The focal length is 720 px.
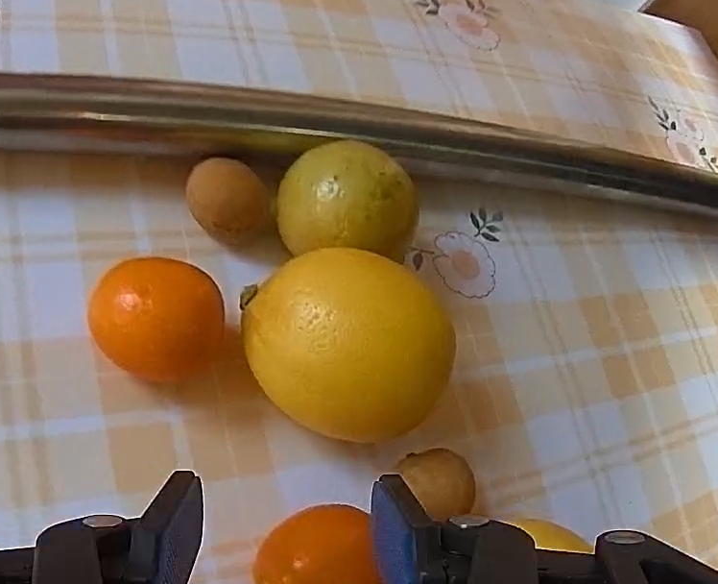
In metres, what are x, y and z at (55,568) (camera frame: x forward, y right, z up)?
(0.082, -0.039, -0.036)

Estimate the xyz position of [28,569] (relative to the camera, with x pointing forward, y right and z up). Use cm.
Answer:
(8.6, -4.5, -3.8)

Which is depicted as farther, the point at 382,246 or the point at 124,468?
the point at 382,246

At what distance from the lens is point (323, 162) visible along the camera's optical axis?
0.749 ft

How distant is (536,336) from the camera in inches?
11.54

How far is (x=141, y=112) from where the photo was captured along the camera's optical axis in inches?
8.65

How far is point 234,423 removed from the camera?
21.6 cm

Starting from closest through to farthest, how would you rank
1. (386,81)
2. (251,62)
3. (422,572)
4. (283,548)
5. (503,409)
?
(422,572) → (283,548) → (503,409) → (251,62) → (386,81)

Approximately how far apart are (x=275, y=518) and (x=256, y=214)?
98 mm

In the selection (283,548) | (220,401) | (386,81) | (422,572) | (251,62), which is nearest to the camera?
(422,572)

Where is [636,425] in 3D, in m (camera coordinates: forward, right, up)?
(0.300, 0.124, -0.058)

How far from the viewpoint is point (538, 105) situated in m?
0.375

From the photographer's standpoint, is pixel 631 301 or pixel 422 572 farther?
pixel 631 301

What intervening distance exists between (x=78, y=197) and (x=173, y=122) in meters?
0.040

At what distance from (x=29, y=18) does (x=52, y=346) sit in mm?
140

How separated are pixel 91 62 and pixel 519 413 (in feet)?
0.696

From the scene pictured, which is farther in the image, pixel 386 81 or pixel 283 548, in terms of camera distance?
pixel 386 81

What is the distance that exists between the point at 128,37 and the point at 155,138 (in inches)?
2.79

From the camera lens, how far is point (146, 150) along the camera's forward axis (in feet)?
0.750

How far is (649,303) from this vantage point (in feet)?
1.116

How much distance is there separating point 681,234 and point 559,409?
0.165 metres

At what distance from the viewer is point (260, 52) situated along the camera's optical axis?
29.6 centimetres

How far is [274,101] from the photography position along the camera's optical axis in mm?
243
